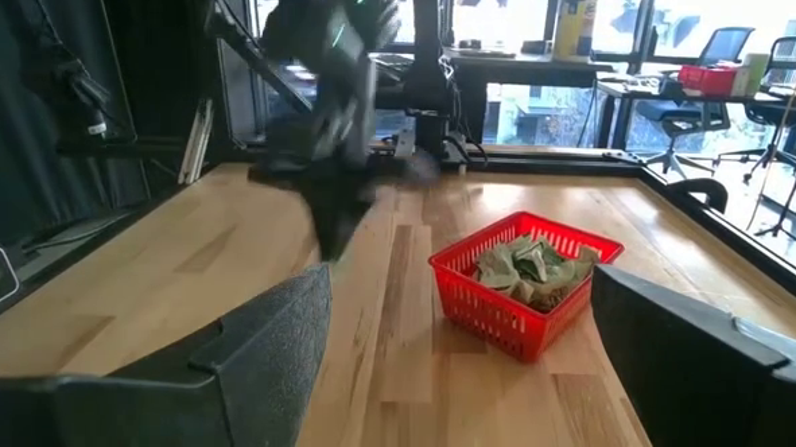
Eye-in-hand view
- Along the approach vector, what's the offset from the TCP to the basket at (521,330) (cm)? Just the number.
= 16.9
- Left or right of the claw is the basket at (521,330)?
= right
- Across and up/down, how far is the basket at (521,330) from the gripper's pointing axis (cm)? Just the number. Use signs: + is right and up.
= (5.8, -13.9)
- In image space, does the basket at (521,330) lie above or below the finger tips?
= below
